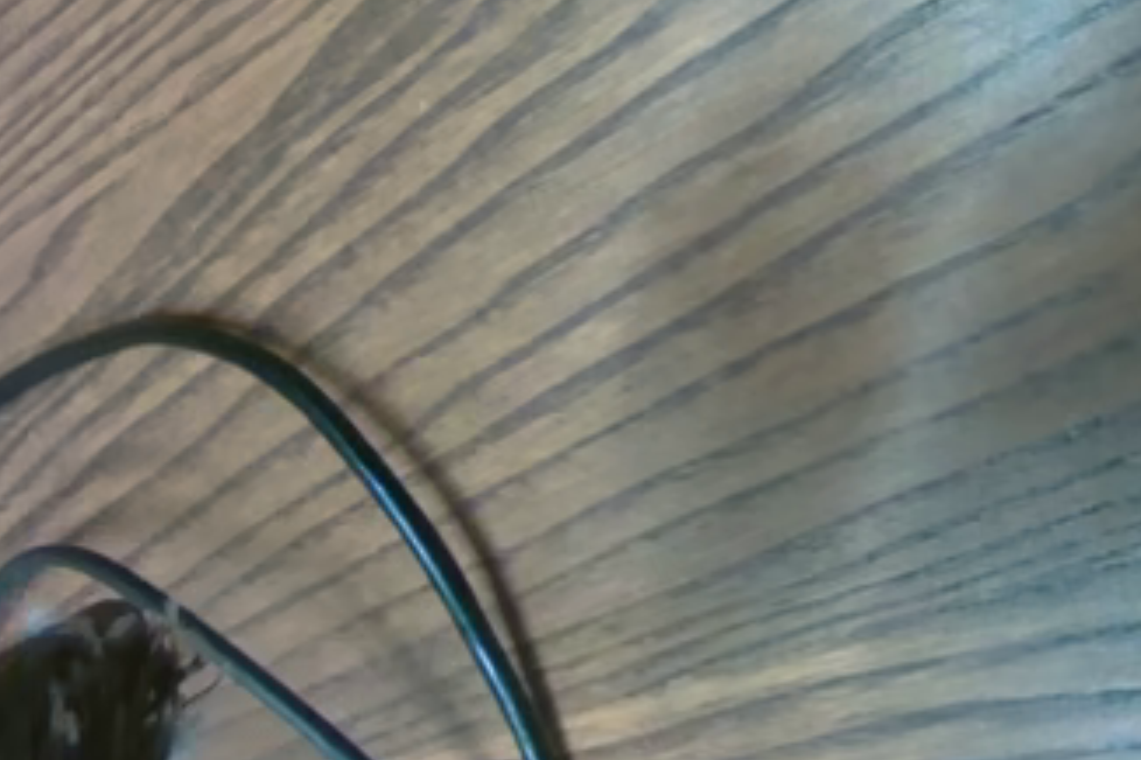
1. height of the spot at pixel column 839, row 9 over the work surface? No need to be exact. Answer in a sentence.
Measured up from the work surface, the spot at pixel column 839, row 9 is at 0 cm.
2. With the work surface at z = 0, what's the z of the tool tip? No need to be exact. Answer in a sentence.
The tool tip's height over the work surface is 7 cm.
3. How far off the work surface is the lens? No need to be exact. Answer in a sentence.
The camera is 14 cm above the work surface.
